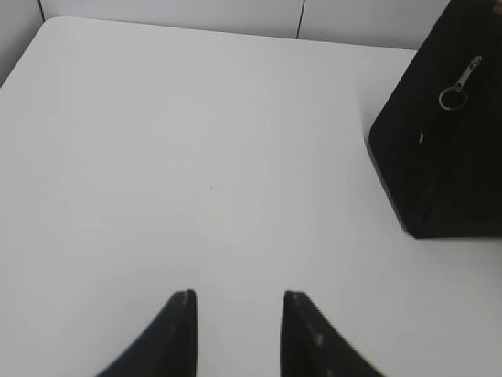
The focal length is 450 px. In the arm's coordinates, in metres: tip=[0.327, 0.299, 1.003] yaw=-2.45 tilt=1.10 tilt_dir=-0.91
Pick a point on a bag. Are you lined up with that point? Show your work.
Bag: pixel (446, 136)
Where the gripper would land, going straight down: below the image
Gap right in the image ≈ 0.189 m
Gap up in the image ≈ 0.253 m
Image right, in the arm's axes = (cos(yaw), sin(yaw)) = (cos(-2.45), sin(-2.45)) = (-0.770, -0.638)
Image up, in the arm's axes = (-sin(yaw), cos(yaw)) = (0.638, -0.770)
Move = gap right × image right + gap up × image up = 0.189 × (-0.770, -0.638) + 0.253 × (0.638, -0.770) = (0.016, -0.315) m
New position = tip + move = (0.327, 0.299) + (0.016, -0.315) = (0.343, -0.016) m
Distance to move = √(0.016² + (-0.315)²) = 0.315 m
Lined up (within 0.02 m)? 0.315 ≥ 0.02, so no
